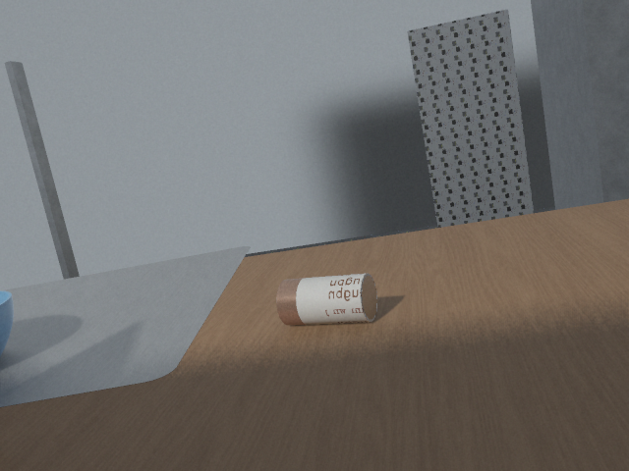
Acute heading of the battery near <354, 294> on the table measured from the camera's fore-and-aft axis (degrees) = 65
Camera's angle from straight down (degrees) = 80
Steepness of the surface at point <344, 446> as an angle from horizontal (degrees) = 0
